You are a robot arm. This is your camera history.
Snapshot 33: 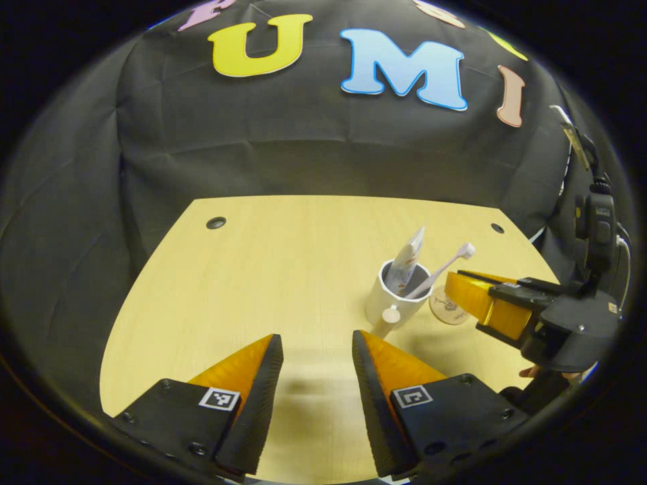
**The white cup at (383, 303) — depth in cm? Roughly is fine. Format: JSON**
{"result_cm": 27}

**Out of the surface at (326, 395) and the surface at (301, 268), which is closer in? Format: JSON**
{"result": "surface at (326, 395)"}

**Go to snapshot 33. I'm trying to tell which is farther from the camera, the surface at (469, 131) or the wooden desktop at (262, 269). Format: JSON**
{"result": "surface at (469, 131)"}

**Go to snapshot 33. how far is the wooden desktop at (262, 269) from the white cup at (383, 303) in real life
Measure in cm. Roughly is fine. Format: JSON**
{"result_cm": 25}

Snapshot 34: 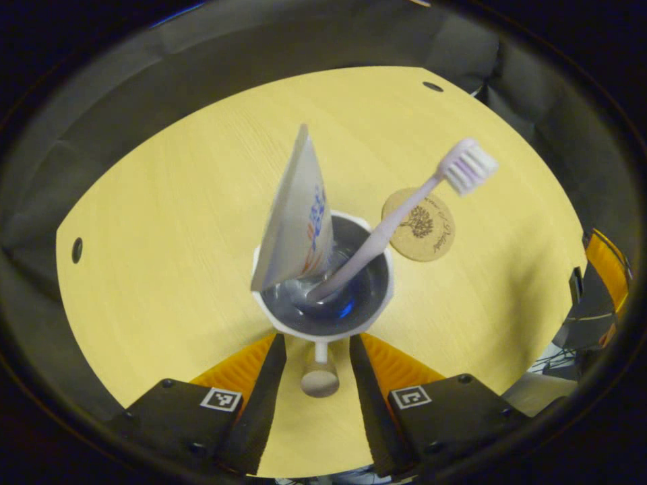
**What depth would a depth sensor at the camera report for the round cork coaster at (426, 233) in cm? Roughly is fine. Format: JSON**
{"result_cm": 26}

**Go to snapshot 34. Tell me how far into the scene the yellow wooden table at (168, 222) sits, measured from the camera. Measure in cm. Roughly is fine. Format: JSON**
{"result_cm": 27}

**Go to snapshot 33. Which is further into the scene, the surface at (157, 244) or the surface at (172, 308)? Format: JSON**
{"result": "surface at (157, 244)"}

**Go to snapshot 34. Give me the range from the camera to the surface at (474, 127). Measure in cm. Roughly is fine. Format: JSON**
{"result_cm": 34}

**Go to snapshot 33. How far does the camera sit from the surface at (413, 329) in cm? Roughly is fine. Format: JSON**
{"result_cm": 31}

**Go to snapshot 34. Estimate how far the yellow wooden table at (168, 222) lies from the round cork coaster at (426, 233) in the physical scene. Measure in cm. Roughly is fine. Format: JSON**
{"result_cm": 38}

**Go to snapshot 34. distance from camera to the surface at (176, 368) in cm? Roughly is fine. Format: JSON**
{"result_cm": 20}

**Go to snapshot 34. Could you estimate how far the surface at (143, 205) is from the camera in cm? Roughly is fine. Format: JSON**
{"result_cm": 28}

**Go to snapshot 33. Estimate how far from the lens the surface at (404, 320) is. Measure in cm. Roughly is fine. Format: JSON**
{"result_cm": 29}

